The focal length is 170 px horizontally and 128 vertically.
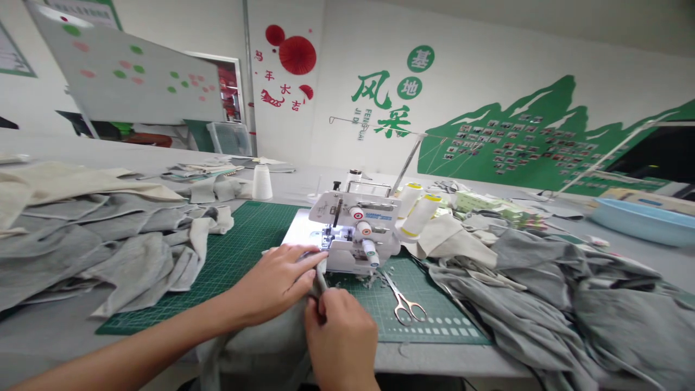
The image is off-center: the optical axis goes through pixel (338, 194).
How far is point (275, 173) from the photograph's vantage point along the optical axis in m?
1.016

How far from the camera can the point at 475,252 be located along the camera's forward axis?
16.31 inches

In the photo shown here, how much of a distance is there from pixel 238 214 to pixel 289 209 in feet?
0.547

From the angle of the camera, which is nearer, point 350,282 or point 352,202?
point 352,202

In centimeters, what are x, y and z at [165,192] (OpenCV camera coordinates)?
(-49.2, -0.9, 47.7)

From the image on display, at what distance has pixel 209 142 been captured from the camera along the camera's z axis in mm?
2345

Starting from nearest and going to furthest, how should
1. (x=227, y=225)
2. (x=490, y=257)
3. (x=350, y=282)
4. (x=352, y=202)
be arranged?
(x=352, y=202) < (x=350, y=282) < (x=490, y=257) < (x=227, y=225)

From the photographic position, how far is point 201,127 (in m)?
2.138

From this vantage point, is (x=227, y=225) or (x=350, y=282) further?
(x=227, y=225)

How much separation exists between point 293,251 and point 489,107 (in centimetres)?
400.4

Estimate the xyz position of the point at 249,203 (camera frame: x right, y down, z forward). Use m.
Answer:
(-0.335, 0.043, 0.629)

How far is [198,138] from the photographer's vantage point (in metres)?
2.262

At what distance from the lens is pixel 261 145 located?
124.87 inches

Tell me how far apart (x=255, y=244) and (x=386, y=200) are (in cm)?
36.6

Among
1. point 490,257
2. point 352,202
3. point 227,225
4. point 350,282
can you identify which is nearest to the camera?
point 352,202

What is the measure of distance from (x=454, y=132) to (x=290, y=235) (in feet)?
11.818

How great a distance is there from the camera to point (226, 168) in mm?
914

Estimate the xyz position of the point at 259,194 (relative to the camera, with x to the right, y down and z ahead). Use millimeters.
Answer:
(-304, -2, 644)

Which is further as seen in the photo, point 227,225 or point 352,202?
point 227,225

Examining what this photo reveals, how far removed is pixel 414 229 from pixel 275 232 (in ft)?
1.238

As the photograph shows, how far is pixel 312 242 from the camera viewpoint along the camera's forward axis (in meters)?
0.327

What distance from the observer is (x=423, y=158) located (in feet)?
9.393

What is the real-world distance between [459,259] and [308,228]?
0.410 m
